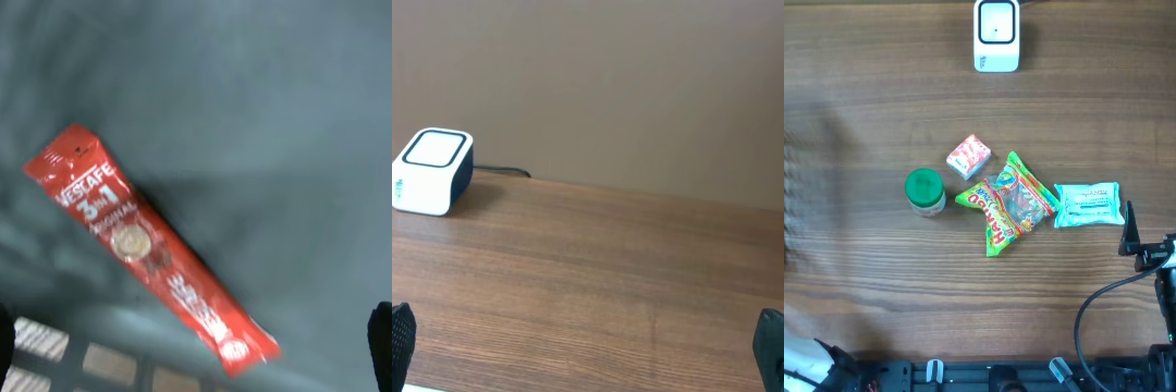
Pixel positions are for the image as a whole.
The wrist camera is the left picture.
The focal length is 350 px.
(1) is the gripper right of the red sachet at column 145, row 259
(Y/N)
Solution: Y
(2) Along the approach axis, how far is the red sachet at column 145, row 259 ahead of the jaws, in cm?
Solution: Close to 6.1 cm.
